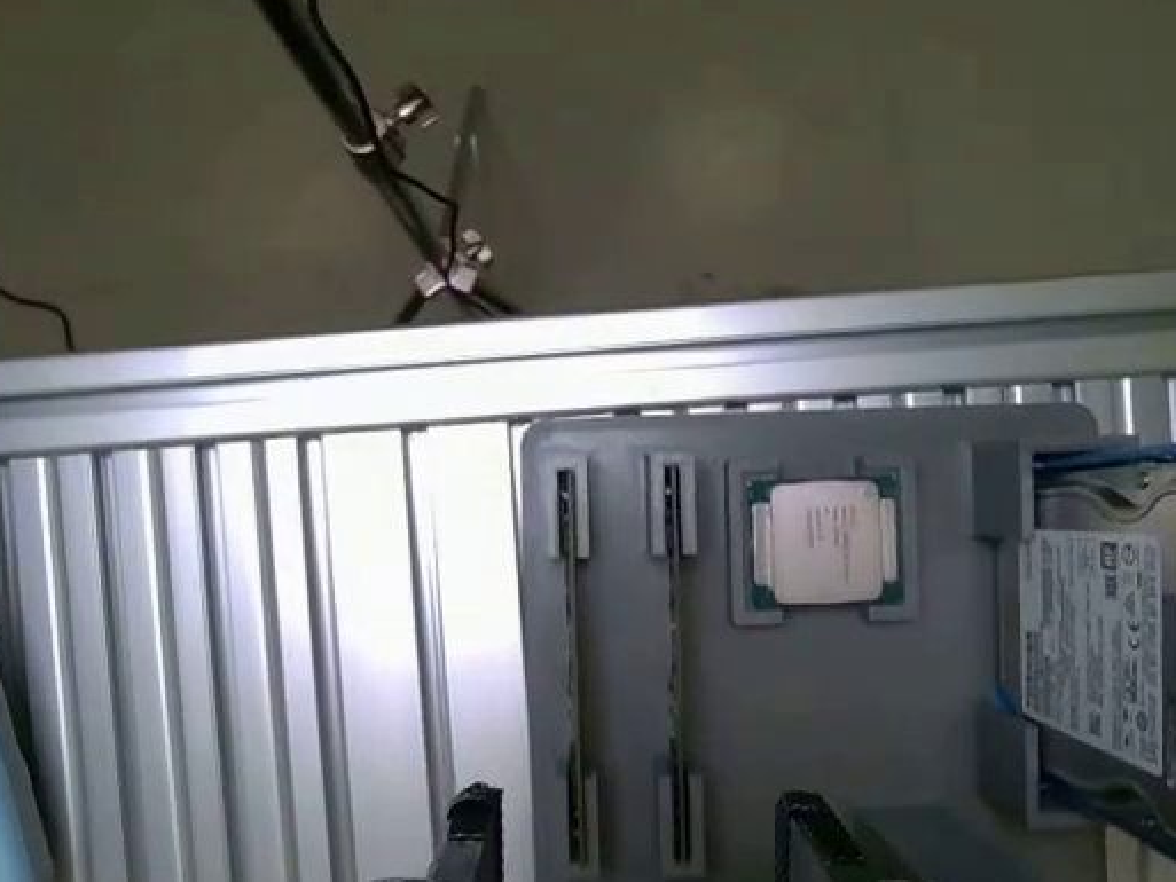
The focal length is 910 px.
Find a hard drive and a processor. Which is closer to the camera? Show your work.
Hard drive: at (1117, 644), depth ≈ 24.3 cm
Processor: at (824, 541), depth ≈ 30.9 cm
Compare the depths: 24.3 < 30.9
Closer: hard drive
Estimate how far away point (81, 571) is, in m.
0.334
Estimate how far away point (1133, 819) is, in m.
0.241
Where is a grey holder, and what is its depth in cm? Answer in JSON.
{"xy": [830, 738], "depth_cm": 32.4}
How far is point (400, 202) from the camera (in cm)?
59.5
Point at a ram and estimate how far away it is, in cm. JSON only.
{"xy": [675, 670], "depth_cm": 31.8}
